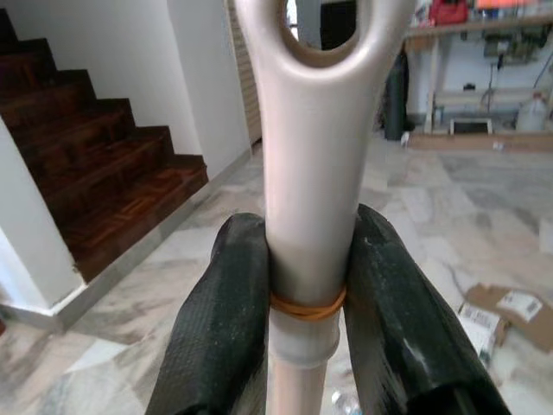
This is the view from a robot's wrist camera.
Guess how far the pale broom handle at column 314, row 130 is from the lens.
62 millimetres.
Guess how far the spot at column 301, row 186 is from the lens.
69 millimetres.
Guess how far the spot at column 344, row 156 is from the lens.
67 millimetres.
Guess how far the spot at column 92, row 403 is from the lens.
982 millimetres.
Guess how far the spot at column 318, row 310 is from the lens.
85 millimetres.
